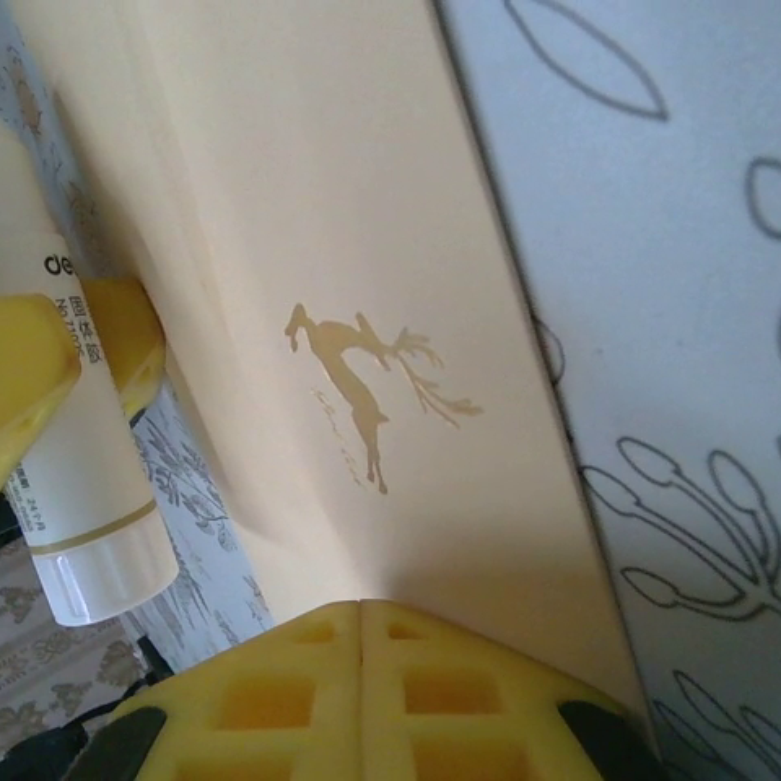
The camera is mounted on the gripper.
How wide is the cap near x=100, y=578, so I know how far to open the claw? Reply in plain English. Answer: The cap near x=100, y=578 has a width of 15 mm.
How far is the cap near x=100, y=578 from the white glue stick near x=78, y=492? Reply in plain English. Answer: The vector from the cap near x=100, y=578 to the white glue stick near x=78, y=492 has a length of 17 mm.
